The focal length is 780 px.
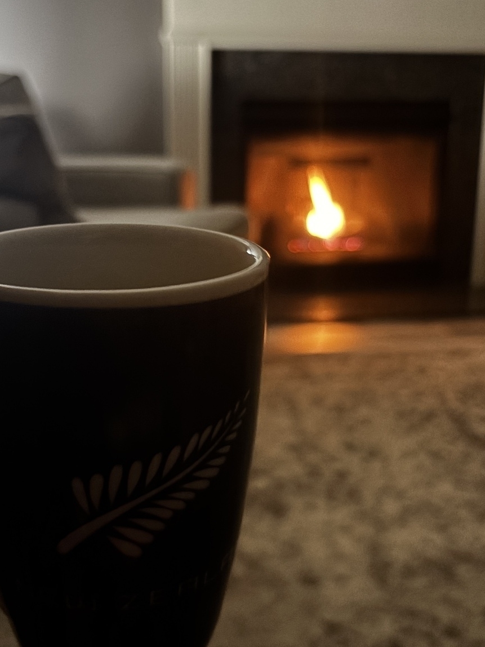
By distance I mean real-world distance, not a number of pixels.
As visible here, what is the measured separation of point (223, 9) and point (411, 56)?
2.26 feet

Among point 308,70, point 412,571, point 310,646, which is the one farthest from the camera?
point 308,70

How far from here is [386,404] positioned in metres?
1.44

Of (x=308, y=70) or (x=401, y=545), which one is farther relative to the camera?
(x=308, y=70)

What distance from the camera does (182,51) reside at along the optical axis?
8.45 feet

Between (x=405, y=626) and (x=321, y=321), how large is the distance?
5.62 feet

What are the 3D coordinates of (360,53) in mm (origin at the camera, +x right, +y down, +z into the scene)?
(409, -936, 2711)

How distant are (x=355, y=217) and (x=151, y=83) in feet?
3.03

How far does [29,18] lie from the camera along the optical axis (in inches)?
102

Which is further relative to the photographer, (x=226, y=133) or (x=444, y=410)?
(x=226, y=133)

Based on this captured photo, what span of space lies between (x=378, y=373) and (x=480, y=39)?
64.3 inches

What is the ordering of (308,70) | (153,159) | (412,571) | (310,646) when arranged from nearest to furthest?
(310,646)
(412,571)
(153,159)
(308,70)

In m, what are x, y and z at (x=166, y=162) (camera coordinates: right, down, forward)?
(-0.21, -0.43, 2.10)

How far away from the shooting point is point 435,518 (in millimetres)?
975

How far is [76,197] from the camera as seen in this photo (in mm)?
2009

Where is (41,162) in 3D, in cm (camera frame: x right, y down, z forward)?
(-29, -24, 113)

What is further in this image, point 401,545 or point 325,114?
point 325,114

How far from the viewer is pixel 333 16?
262 cm

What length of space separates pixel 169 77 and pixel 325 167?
68 cm

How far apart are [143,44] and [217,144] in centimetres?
42

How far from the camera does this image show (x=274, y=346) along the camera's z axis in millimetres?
2056

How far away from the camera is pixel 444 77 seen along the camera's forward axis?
2798 mm

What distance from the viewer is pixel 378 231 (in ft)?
10.1
